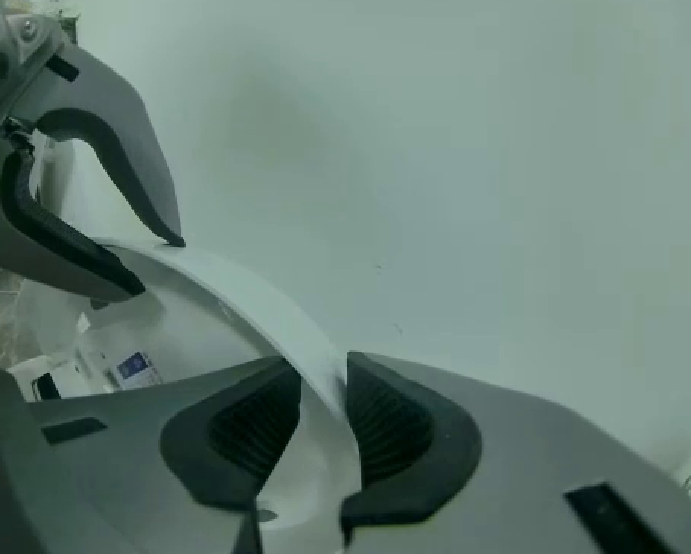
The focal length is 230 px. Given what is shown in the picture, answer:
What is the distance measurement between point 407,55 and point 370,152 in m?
0.115

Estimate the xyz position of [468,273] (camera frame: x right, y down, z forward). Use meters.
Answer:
(0.124, -0.001, 0.221)

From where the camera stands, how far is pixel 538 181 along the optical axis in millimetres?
182

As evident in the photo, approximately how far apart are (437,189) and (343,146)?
10.4cm

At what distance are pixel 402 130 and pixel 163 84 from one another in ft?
1.231

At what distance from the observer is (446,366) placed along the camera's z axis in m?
0.254

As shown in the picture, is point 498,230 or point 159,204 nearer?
point 159,204

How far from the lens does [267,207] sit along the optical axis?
0.246m

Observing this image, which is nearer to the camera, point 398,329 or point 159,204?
point 159,204

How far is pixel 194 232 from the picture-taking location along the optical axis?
27.5 cm

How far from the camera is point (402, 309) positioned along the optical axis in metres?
0.245

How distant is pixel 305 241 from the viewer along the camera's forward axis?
247mm

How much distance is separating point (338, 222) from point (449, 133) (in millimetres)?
144

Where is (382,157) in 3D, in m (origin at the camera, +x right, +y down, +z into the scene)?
(0.038, -0.116, 0.207)

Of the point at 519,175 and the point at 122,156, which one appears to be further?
the point at 519,175

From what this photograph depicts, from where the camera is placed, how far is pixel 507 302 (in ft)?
0.725

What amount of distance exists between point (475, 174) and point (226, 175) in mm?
282

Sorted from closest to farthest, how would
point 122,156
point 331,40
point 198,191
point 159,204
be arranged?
point 122,156, point 159,204, point 331,40, point 198,191

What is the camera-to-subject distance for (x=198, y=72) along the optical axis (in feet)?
0.677

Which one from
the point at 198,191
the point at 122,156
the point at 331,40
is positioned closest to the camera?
the point at 122,156

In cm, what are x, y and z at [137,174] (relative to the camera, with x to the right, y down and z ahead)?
(-9.0, -4.2, 7.1)

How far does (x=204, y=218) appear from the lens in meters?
0.268

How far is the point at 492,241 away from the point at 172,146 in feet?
1.401
